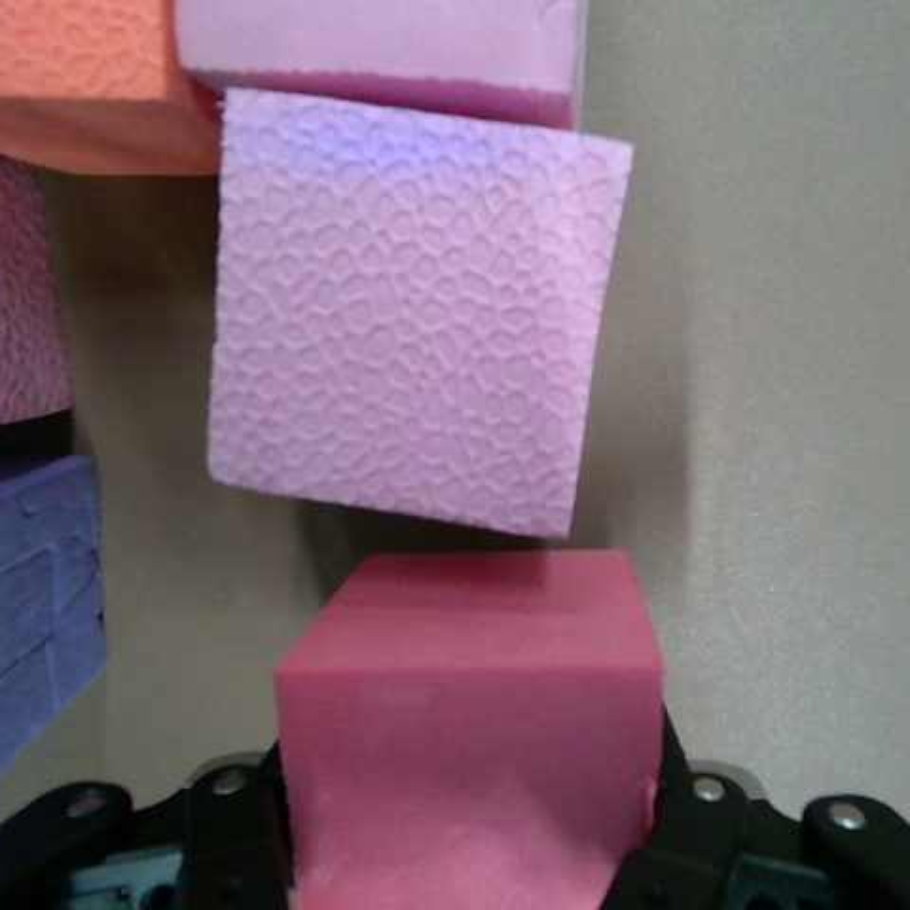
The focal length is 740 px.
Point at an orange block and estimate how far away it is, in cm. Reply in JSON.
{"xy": [50, 86], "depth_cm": 10.9}
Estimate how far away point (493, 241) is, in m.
0.107
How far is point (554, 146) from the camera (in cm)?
10.4
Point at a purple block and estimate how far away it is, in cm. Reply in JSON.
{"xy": [0, 626], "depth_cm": 15.0}
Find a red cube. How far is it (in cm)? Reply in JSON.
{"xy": [465, 740], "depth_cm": 11.1}
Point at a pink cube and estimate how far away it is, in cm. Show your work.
Location: (408, 313)
Opposite edges: (371, 508), (431, 113)
Size in the image = √((431 − 371)² + (508 − 113)²) = 400 px
Physical size ≈ 6.0 cm
Distance from the camera = focal length × physical size / size in the image = 740 × 6.0 / 400 = 11.1 cm
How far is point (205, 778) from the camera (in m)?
0.115
